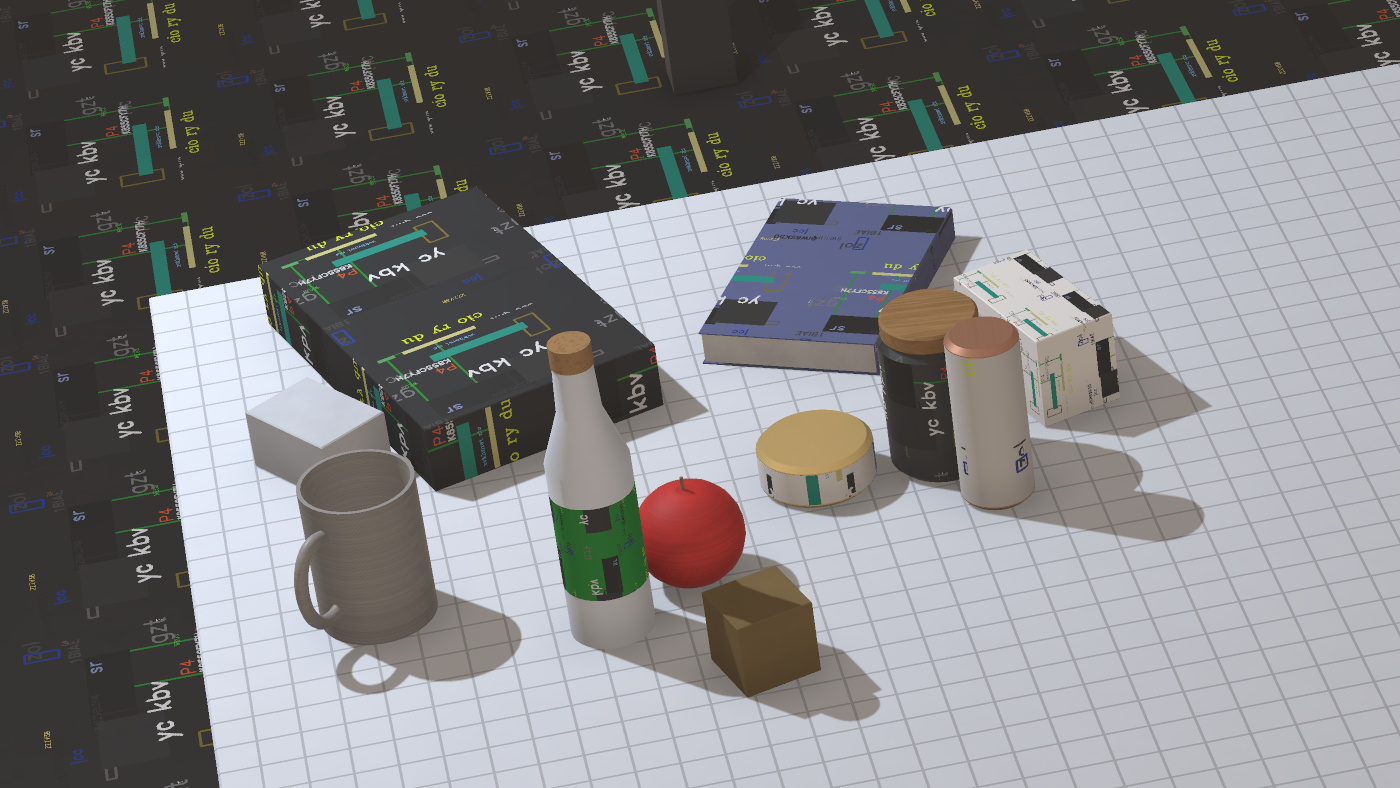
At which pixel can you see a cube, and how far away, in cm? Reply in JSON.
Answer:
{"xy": [761, 631], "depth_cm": 362.7}

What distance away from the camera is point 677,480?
148.17 inches

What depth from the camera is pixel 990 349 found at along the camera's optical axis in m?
3.739

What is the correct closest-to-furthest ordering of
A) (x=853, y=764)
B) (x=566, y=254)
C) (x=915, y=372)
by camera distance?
(x=853, y=764) → (x=915, y=372) → (x=566, y=254)

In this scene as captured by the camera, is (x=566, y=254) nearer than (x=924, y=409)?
No

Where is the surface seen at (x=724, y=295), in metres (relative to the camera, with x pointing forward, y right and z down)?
(4.061, 0.019, -0.075)

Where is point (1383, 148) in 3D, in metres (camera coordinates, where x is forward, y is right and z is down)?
(4.184, 0.534, -0.192)

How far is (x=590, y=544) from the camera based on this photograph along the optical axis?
367.4 centimetres

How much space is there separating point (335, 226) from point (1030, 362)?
2.156 meters

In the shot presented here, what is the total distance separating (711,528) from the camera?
146.81 inches

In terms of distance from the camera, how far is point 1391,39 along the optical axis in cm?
599.6

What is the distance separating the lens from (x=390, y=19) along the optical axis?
20.821ft

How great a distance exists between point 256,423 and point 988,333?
0.570 metres

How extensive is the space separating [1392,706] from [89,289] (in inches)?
102.75

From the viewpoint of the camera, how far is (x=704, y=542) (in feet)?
12.229

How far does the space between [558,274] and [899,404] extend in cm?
36.3

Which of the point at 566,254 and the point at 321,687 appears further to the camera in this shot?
the point at 566,254

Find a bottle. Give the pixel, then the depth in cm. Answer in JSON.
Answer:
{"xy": [594, 507], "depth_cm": 365.9}

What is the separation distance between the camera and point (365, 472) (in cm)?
378.1
